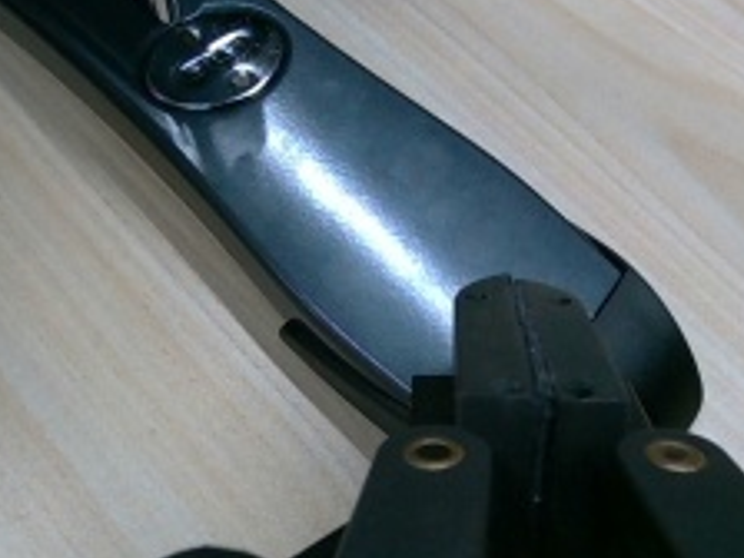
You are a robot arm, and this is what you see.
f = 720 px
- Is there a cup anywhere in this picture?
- No, there is no cup in view.
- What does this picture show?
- A black gripper with its fingers together is over a long, shiny dark object with an oval badge, which lies on a light wood-grain surface.
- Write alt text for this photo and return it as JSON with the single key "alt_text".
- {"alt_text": "A black robot gripper above a glossy dark object with an oval emblem, on a pale wood-grain surface"}
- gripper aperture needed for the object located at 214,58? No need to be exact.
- ~26 millimeters
